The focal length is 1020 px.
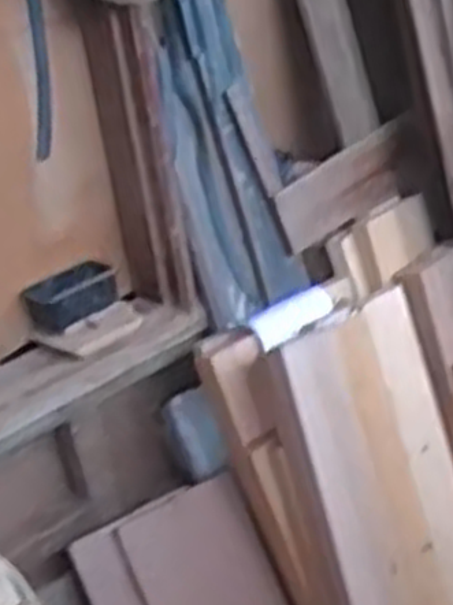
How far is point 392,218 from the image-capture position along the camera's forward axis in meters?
1.843

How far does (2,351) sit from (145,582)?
442mm

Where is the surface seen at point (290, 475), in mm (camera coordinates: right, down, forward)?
(105, 284, 1654)

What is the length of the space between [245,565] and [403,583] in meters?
0.277

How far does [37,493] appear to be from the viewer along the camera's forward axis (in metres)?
1.676

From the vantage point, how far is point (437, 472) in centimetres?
176.3

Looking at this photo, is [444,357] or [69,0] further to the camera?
[444,357]

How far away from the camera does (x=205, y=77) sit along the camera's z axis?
171.6 centimetres

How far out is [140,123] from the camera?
1.598 m

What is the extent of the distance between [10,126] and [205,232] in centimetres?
36.2

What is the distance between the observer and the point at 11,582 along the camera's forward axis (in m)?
1.277

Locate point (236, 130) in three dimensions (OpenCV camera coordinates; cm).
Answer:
(1.8, -29.3, 177.1)

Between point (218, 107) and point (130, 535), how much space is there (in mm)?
730

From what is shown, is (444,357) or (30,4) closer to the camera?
(30,4)

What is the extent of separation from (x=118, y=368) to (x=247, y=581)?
0.417 metres

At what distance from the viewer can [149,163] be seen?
163.3cm

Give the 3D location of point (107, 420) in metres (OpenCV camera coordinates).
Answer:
(-0.210, 0.211, 1.824)

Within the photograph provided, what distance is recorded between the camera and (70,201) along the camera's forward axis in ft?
5.629

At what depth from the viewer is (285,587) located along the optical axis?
1696mm

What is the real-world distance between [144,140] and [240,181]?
24.2 centimetres
